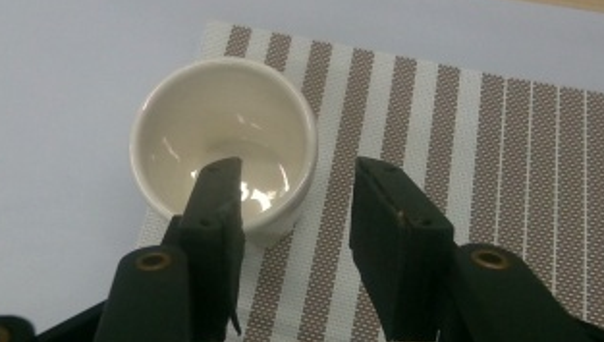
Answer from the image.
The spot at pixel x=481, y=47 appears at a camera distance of 232mm.
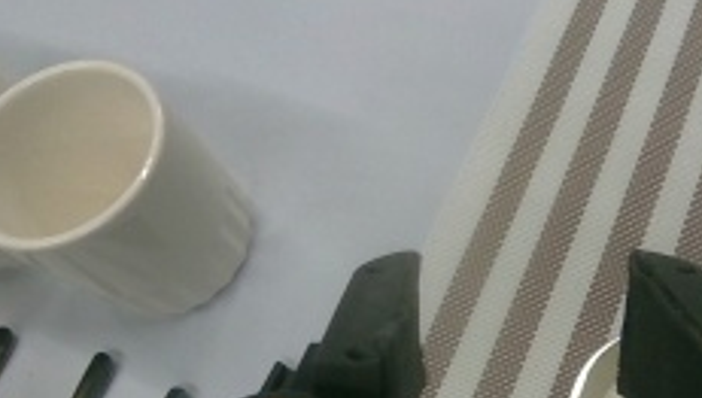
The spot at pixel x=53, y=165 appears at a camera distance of 236mm.
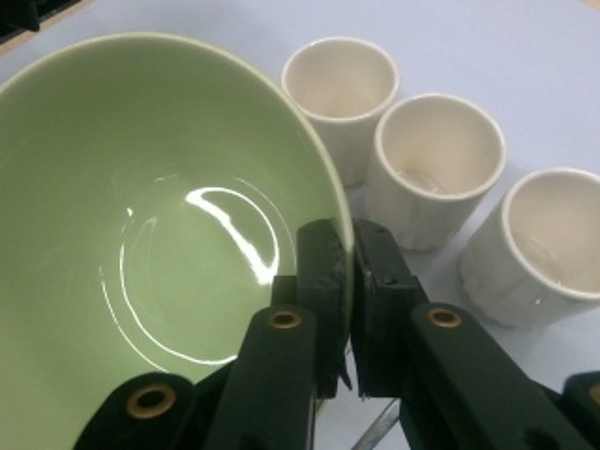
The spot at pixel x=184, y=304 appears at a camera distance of 169mm.
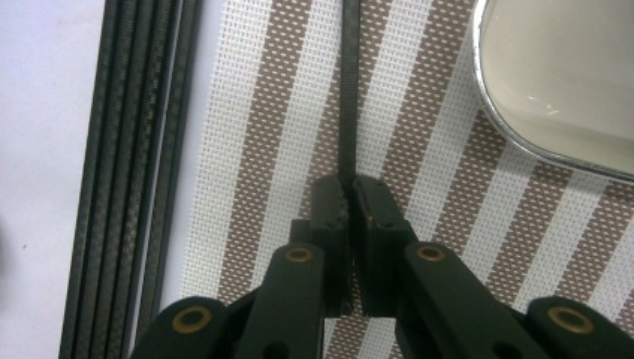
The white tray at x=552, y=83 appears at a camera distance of 93mm.
